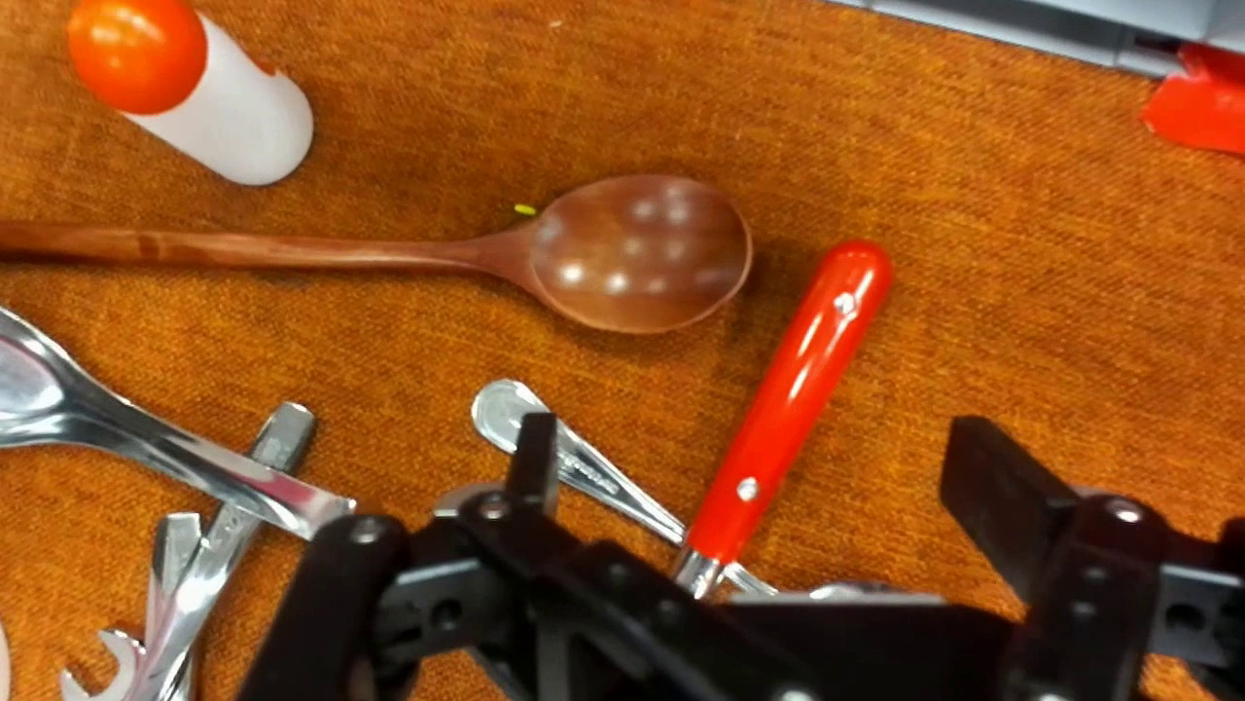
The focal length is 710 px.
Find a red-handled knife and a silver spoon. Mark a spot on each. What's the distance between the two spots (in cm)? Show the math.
Red-handled knife: at (788, 399), depth ≈ 16.8 cm
Silver spoon: at (615, 490), depth ≈ 18.5 cm
Gap in the image plane ≈ 4.8 cm
Depth gap = 18.5 − 16.8 = 1.7 cm
Distance = √(gap in the image plane² + depth gap²) = √(4.8² + 1.7²) = 5.1 cm
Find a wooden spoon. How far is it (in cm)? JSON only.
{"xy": [637, 254], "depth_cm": 17.7}
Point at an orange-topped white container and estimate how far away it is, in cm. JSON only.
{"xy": [219, 101], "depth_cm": 16.6}
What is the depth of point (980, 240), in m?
0.19
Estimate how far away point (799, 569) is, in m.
0.18
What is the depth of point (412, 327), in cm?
19.5
